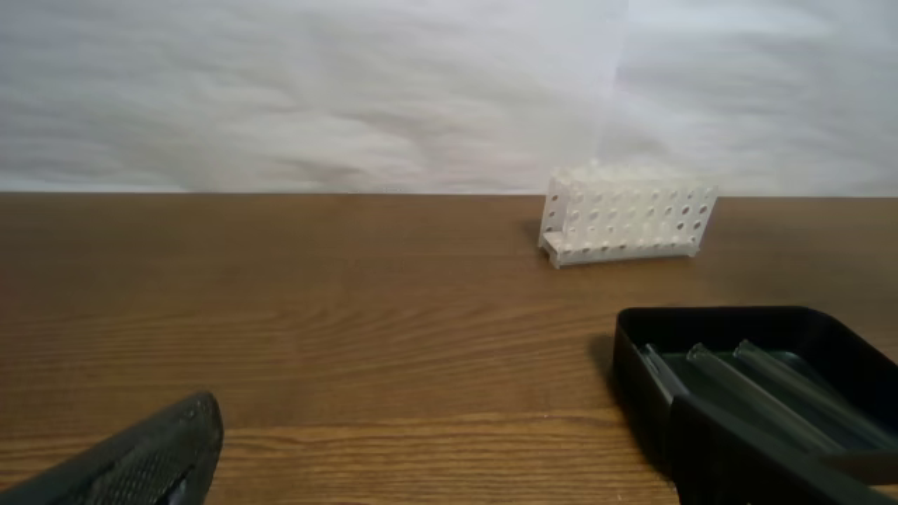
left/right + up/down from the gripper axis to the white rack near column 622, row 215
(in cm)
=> 17.6 to the right / 9.7 down
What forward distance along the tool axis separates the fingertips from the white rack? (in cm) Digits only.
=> 36.9
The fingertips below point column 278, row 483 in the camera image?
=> no
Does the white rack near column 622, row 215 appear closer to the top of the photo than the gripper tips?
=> yes
